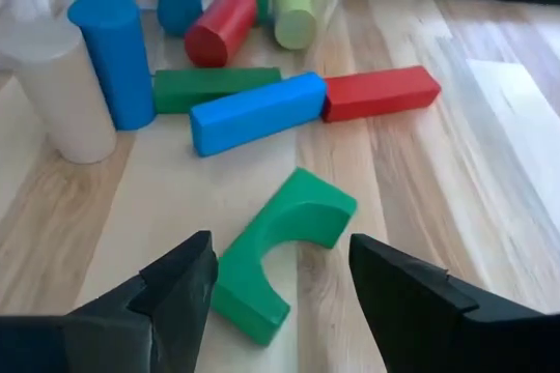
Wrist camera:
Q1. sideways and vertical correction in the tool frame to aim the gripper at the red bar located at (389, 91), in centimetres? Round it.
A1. right: 7 cm and up: 4 cm

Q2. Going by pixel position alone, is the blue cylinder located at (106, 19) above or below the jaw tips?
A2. above

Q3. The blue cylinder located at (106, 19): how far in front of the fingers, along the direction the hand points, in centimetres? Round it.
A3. 6 cm

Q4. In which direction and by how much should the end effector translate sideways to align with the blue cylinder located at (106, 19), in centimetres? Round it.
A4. left: 7 cm

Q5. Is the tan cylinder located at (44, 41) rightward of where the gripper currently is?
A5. no

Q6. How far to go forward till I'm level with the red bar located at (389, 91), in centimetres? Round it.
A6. 11 cm

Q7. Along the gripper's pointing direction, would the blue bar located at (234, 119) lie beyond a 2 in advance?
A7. yes

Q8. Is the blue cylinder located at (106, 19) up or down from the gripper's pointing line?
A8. up

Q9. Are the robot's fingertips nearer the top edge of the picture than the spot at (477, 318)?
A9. yes

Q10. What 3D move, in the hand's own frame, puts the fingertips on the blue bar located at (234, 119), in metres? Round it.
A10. left: 0.02 m, up: 0.03 m and forward: 0.07 m

